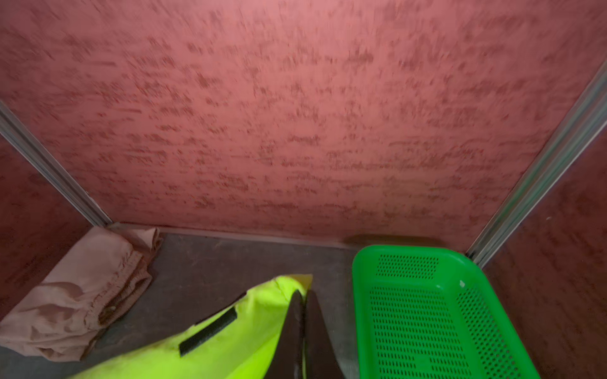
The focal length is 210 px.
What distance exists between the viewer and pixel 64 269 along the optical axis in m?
0.59

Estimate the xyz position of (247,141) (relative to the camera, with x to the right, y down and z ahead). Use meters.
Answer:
(-0.115, -0.088, 0.468)

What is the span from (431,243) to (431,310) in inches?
7.03

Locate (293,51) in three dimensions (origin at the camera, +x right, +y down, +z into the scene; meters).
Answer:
(-0.010, -0.202, 0.347)

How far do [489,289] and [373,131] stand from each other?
1.207 feet

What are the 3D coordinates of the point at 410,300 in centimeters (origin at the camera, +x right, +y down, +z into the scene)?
(25.8, 25.6, 49.8)

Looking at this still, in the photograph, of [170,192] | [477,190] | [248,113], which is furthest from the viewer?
[170,192]

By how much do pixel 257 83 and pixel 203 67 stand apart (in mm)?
100

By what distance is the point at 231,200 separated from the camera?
1.989ft

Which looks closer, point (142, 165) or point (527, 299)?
point (527, 299)

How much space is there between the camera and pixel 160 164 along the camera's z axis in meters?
0.56

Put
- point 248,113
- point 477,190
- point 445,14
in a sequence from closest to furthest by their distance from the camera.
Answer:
point 445,14
point 248,113
point 477,190

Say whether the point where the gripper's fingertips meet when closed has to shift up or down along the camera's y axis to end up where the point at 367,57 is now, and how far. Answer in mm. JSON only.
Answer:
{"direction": "up", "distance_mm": 240}

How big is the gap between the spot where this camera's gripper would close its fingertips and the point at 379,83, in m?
0.37

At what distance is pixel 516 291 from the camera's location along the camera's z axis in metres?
0.47

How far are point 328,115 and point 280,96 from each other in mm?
96

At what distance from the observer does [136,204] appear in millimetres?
693

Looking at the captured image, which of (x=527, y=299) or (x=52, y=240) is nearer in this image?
(x=527, y=299)

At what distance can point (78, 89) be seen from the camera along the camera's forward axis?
454mm

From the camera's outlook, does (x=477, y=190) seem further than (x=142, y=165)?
No

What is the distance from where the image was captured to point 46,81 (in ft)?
1.49

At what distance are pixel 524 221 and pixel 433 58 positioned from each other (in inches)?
15.89

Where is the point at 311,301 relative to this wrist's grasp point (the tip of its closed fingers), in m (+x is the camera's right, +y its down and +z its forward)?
(0.006, -0.007, -0.011)

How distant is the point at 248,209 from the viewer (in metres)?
0.62

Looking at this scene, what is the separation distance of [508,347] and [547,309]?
131mm

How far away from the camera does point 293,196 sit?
21.94 inches

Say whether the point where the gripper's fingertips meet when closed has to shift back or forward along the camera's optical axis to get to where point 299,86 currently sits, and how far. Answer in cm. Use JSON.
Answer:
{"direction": "forward", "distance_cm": 28.7}
